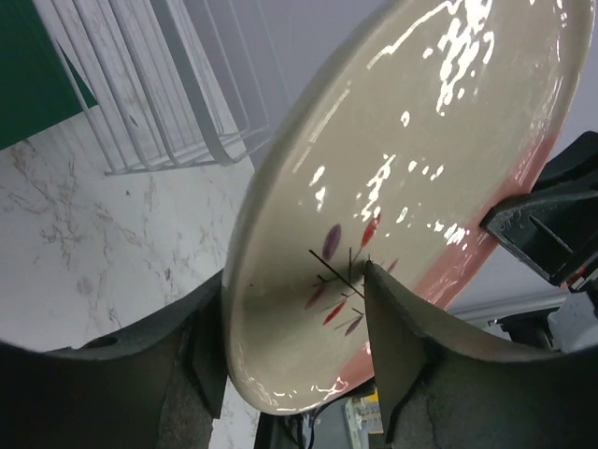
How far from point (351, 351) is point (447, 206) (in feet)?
0.276

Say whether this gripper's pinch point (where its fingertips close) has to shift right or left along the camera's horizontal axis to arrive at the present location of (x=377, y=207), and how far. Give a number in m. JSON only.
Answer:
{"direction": "right", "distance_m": 0.027}

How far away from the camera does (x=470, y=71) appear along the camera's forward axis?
0.127 metres

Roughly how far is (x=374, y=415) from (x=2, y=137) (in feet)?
3.144

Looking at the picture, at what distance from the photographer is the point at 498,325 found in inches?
22.22

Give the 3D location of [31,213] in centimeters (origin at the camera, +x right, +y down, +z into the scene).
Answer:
(-17.1, -0.8, 22.7)

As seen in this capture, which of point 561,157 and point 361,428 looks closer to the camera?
point 561,157

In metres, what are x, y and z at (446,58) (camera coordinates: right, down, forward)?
(0.044, -0.052, 0.113)

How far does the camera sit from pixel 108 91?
32.7 cm

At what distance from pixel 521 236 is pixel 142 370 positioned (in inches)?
9.52

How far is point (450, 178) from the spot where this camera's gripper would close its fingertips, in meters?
0.079

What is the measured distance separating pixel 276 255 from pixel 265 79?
620 mm

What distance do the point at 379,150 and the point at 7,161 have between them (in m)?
0.230

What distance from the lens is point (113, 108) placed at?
0.327 m

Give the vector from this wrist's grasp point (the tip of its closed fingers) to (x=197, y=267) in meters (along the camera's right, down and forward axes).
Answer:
(-0.114, 0.027, 0.249)

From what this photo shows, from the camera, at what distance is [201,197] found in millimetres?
448

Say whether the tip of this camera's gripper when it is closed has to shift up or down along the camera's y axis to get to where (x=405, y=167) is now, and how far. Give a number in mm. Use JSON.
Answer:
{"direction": "up", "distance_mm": 39}

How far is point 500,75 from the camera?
0.142m

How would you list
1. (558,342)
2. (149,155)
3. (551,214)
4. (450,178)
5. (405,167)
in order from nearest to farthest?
(405,167)
(450,178)
(551,214)
(149,155)
(558,342)

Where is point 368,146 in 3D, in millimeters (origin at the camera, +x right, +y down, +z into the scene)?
(19, -24, 108)

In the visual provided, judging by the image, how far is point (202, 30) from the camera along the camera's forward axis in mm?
578

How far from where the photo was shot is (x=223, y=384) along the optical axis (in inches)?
4.76

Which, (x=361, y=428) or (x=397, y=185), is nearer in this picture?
(x=397, y=185)

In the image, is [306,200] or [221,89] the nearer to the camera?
[306,200]

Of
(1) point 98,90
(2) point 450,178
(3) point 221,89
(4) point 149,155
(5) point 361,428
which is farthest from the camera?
(5) point 361,428

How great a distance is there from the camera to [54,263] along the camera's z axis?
23.4cm

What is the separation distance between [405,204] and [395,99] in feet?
0.164
